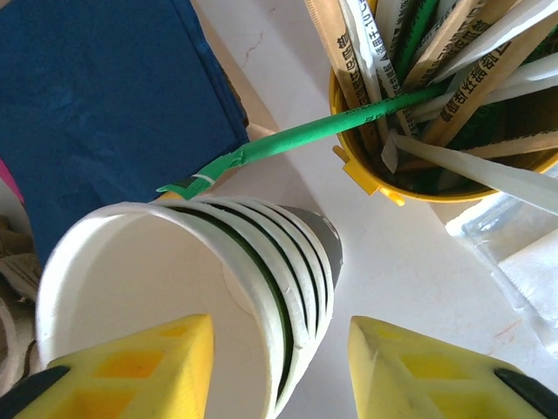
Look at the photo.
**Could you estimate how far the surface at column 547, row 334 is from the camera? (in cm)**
roughly 21.5 cm

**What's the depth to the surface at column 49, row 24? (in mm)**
roughly 256 mm

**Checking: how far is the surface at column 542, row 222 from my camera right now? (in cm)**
roughly 21.0 cm

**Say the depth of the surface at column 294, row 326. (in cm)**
roughly 10.2 cm

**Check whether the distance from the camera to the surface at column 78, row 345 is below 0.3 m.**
yes

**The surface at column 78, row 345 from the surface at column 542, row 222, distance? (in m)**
roughly 0.256 m

